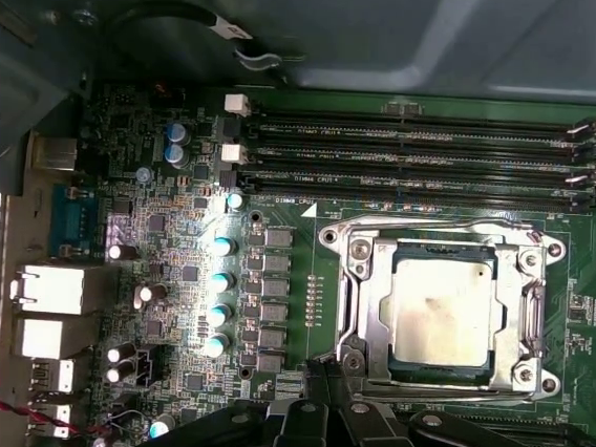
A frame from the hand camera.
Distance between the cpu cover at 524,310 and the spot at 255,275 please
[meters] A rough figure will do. 0.11 meters
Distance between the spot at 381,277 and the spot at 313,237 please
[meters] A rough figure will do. 0.03 meters
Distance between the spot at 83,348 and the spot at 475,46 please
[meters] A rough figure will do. 0.19 meters
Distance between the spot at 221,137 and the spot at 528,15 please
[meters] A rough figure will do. 0.12 meters
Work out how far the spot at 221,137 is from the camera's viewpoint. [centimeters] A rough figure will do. 18 centimeters
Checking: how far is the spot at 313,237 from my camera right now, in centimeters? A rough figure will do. 18 centimeters
